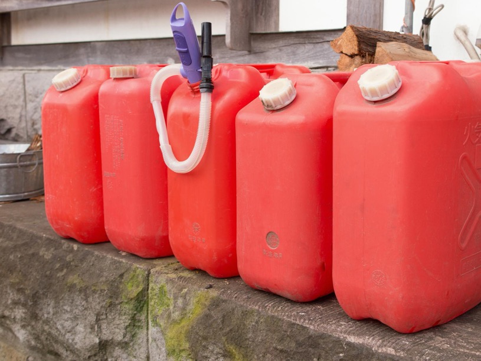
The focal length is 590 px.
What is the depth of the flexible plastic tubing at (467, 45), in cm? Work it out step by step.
Edges: (458, 24), (473, 60)
True size ≈ 13.9 cm
Size in the image = sqrt((473 - 458)^2 + (60 - 24)^2) = 39 px
Depth = focal length * true size / size in the image = 590 * 13.9 / 39 = 210.3 cm
